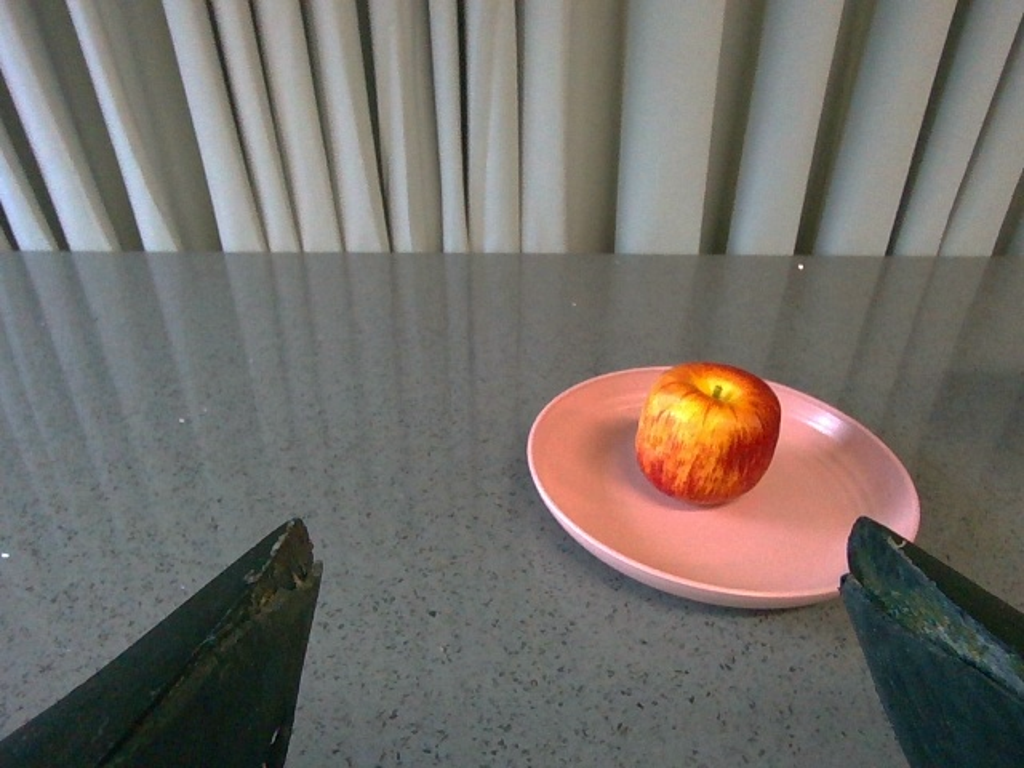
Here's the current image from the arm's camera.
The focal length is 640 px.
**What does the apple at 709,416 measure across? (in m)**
0.066 metres

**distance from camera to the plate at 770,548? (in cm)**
30.9 centimetres

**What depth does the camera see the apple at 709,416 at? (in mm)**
300 millimetres

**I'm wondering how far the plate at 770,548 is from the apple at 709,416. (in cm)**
7.3 centimetres

